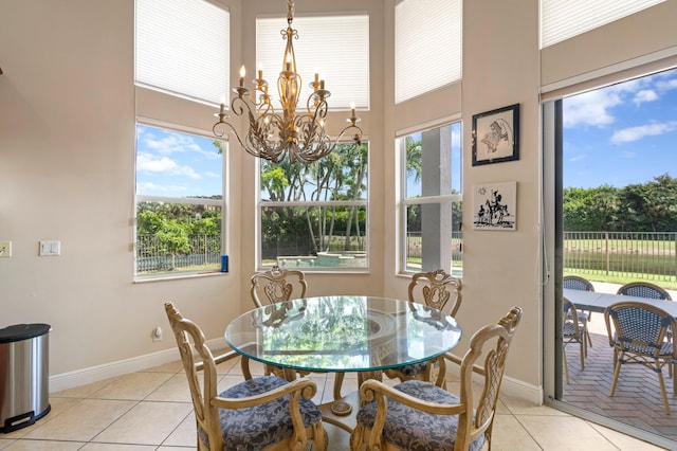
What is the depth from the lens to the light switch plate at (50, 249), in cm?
275.2
